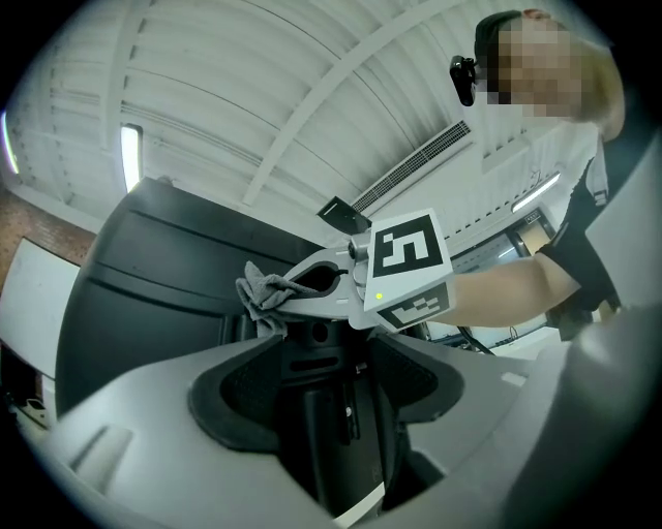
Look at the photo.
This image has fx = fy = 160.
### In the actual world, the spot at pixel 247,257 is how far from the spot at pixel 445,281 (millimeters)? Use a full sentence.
The 3D distance between the spot at pixel 247,257 and the spot at pixel 445,281 comes to 323 millimeters.

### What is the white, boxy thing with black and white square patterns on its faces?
It is a block covered with printed black and white markers, attached to a gripper.

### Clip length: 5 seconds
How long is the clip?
5 seconds

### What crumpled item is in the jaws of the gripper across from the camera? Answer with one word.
Cloth

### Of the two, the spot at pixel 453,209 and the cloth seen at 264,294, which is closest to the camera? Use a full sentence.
Of the spot at pixel 453,209 and the cloth seen at 264,294, the lower depth value goes to the cloth seen at 264,294.

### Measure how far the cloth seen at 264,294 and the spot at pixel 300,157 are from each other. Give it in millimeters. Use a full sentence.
Between the cloth seen at 264,294 and the spot at pixel 300,157, the distance is 1551 millimeters.

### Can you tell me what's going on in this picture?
A fisheye view from a gripper shows another marker-covered gripper holding a crumpled grey cloth beside a large dark panel, with a person wearing a cap at the right under a white ceiling.

